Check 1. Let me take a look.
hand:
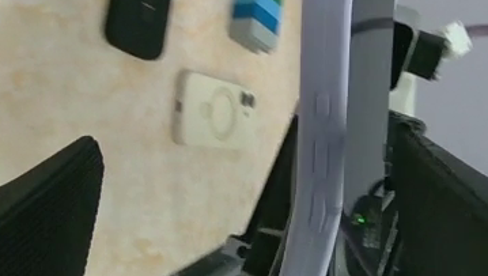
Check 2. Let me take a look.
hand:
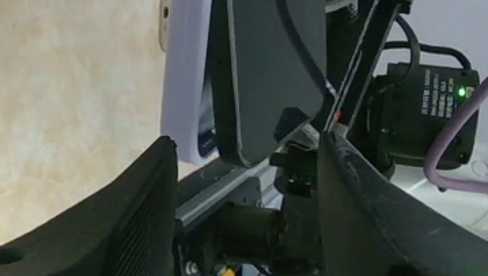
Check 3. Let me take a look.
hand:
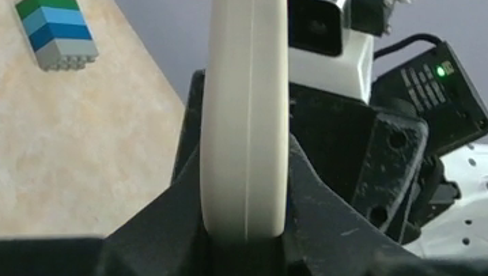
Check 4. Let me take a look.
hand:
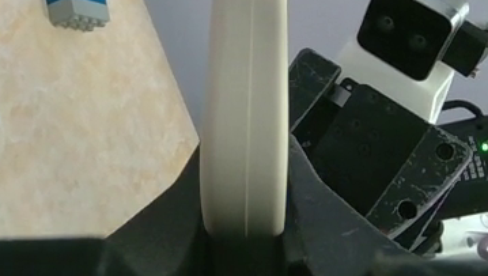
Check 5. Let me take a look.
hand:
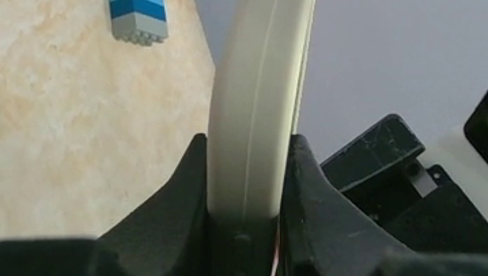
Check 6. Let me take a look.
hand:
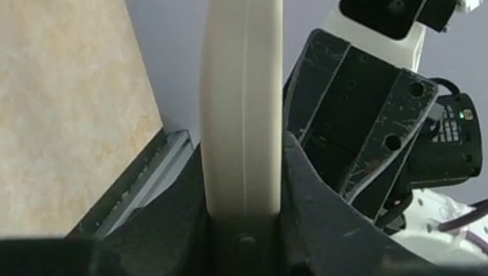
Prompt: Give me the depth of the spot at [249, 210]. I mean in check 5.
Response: 9.9 centimetres

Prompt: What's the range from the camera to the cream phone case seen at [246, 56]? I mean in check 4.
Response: 9.4 centimetres

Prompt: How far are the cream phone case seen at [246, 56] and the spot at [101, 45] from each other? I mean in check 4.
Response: 61.3 centimetres

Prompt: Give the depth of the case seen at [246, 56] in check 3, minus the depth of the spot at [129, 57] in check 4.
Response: -63.9 centimetres

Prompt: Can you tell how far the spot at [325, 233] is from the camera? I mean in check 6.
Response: 8.6 centimetres

